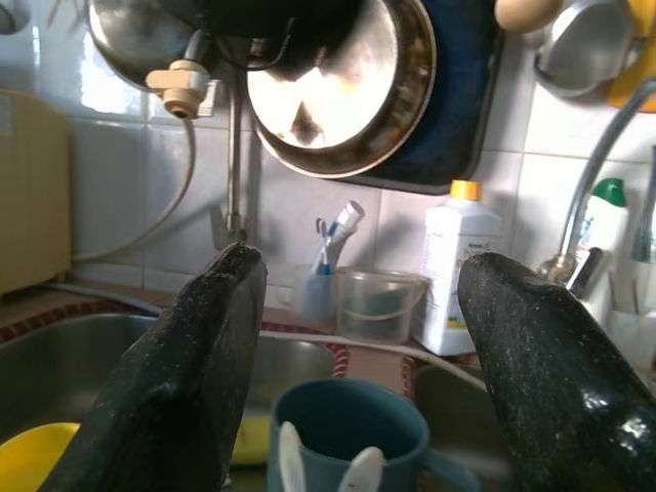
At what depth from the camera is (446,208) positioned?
21.16 inches

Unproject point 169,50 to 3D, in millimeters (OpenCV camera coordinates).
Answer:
(-204, -243, 524)

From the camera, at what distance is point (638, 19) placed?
0.49 m

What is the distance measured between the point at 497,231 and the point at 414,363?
0.661 feet

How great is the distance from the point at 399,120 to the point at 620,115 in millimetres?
254

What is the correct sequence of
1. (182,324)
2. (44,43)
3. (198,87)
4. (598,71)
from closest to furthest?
(182,324)
(198,87)
(598,71)
(44,43)

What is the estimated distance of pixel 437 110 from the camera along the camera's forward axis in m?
0.54

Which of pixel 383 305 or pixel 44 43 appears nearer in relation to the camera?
pixel 383 305

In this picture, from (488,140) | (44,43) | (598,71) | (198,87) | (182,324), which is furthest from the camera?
(44,43)

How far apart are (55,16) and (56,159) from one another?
0.773ft

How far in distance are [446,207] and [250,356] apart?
49.0 centimetres

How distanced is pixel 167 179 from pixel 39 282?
0.24 meters

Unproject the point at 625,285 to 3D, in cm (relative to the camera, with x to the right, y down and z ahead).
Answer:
(38.6, 6.0, 52.7)

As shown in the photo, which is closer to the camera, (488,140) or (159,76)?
(159,76)

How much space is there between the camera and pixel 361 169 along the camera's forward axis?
56.1 centimetres

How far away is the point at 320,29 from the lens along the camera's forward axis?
52.6cm

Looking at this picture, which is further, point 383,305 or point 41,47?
point 41,47

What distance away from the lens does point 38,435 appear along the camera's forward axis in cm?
23.2

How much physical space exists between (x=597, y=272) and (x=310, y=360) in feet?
1.27

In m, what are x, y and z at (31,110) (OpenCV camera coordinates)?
(-0.418, -0.182, 0.574)

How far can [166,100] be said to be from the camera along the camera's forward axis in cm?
43.7

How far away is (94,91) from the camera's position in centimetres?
66.5

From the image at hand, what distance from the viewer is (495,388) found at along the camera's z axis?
0.265ft
